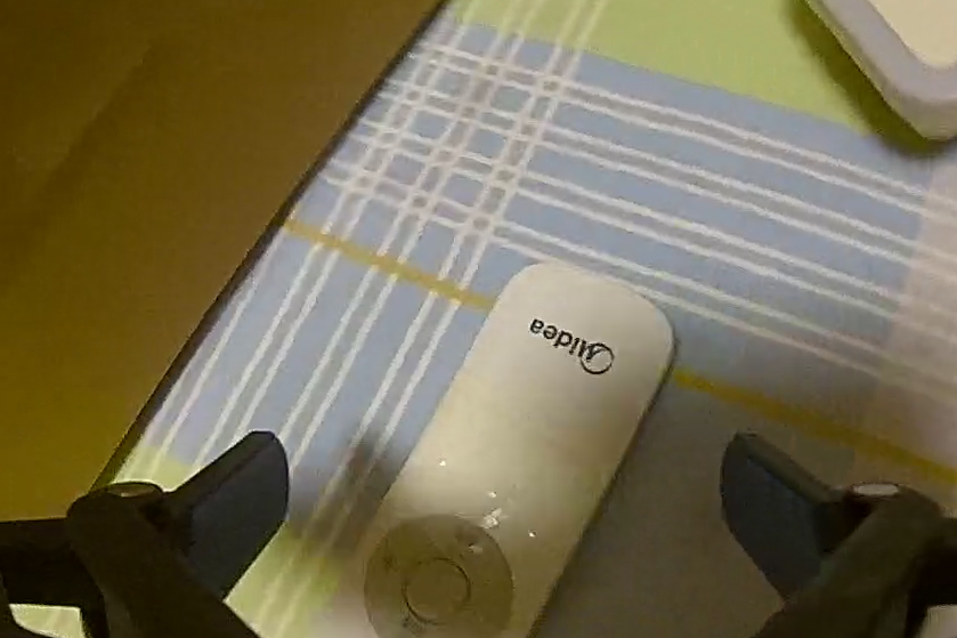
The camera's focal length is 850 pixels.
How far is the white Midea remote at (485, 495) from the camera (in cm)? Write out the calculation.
Actual span ≈ 4.0 cm
Opposite edges: (412, 448), (574, 554)
Apparent span = √((574 − 412)² + (554 − 448)²) = 194 px
Distance = focal length × actual span / apparent span = 850 × 4.0 / 194 = 17.5 cm
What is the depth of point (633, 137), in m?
0.21
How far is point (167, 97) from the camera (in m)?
0.16
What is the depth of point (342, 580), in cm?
16.5
